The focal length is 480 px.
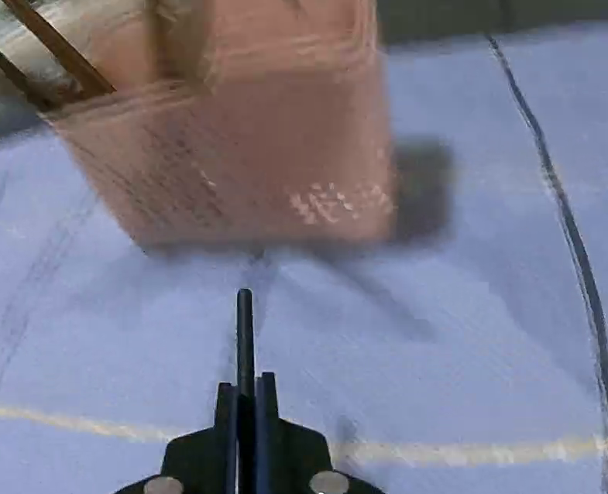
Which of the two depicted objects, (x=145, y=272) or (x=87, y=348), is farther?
(x=145, y=272)

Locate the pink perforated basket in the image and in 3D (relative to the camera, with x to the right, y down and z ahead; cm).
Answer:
(265,137), at (-1.6, -4.8, 20.6)

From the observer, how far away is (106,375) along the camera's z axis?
225mm

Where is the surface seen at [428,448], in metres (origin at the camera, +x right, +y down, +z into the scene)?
(0.050, 0.076, 0.167)

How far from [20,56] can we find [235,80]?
55.4cm

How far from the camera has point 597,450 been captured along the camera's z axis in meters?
0.14

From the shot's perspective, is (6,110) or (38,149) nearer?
(38,149)

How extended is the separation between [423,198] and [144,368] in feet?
0.56

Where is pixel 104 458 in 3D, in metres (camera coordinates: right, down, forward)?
(-0.091, 0.099, 0.193)

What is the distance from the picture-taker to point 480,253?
8.69 inches

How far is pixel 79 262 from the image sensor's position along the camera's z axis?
29.2 cm

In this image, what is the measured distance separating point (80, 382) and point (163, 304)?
0.06 m

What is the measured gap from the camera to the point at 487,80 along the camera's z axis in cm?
33.0

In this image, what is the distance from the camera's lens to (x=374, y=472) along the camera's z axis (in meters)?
0.17

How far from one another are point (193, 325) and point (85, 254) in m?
0.11

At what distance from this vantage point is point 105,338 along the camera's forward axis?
0.24m

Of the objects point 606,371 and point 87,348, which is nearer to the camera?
point 606,371

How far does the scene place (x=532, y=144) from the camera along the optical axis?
267 millimetres

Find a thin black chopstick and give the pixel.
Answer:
(245,346)
